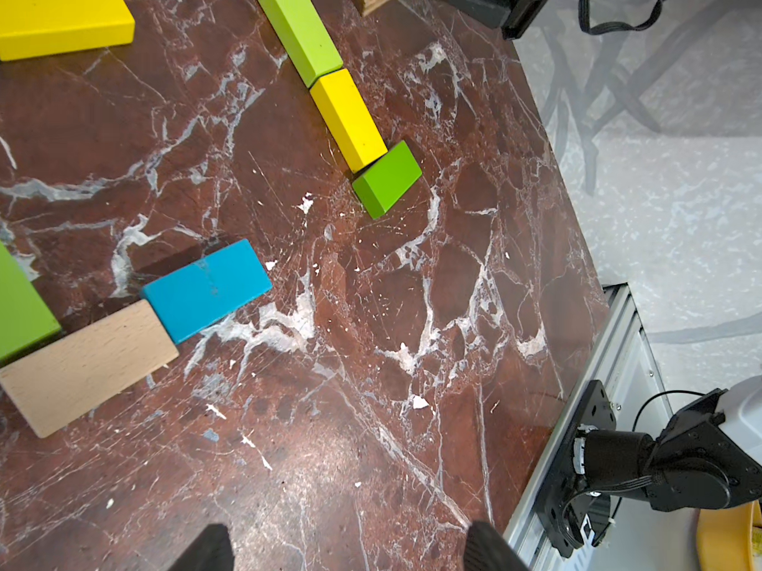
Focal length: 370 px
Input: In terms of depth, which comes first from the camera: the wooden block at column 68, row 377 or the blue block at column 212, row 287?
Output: That's the wooden block.
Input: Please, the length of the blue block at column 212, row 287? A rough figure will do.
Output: It's about 2 inches long.
